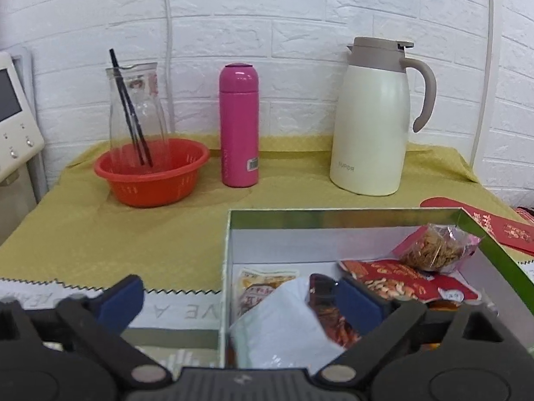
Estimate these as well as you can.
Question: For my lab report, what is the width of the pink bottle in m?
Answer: around 0.06 metres

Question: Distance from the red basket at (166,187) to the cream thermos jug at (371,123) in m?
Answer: around 0.33 metres

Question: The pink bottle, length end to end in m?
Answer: around 0.20 metres

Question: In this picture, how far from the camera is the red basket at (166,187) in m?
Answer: around 0.45 metres

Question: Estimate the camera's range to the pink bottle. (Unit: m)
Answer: around 0.47 metres

